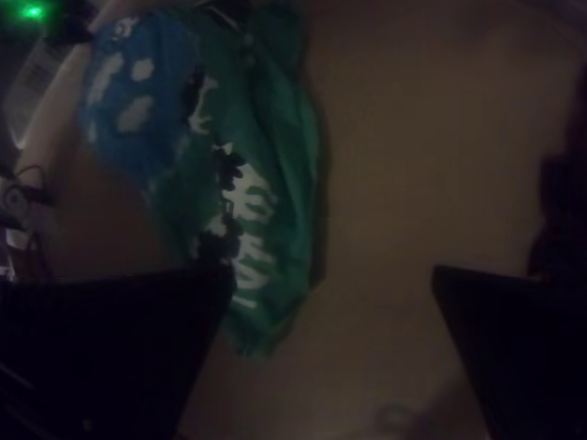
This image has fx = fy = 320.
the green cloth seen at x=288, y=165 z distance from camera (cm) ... 33
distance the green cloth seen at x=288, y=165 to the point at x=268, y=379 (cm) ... 23
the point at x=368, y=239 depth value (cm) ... 31
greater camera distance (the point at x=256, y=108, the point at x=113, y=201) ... point at x=113, y=201
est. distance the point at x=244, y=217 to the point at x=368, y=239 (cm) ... 12
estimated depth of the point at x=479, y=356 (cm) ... 7
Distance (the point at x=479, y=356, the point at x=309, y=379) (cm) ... 28
